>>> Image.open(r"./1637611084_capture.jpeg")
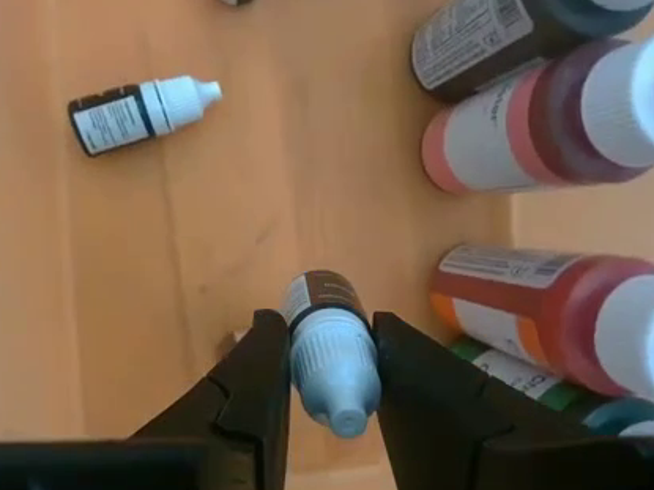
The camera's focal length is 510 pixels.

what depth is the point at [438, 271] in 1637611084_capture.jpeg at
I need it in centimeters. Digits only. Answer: 19.8
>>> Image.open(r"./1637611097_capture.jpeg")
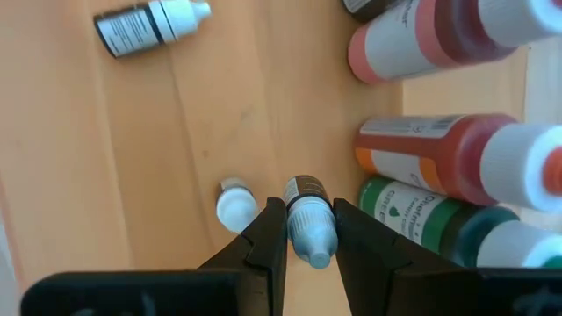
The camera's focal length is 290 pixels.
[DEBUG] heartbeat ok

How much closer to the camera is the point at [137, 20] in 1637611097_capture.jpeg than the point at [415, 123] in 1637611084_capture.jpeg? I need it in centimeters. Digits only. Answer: 7.9
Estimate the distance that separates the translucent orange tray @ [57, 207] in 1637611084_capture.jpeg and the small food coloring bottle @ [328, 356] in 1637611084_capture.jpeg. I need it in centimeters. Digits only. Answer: 12.8
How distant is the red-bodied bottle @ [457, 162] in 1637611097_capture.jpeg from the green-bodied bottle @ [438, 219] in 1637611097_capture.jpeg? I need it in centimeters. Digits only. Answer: 2.8
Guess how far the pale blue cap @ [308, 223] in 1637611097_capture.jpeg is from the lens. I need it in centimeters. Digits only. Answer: 9.0
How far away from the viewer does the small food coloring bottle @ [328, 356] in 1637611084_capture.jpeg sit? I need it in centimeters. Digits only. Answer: 9.0
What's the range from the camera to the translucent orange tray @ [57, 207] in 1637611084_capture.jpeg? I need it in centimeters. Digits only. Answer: 17.0
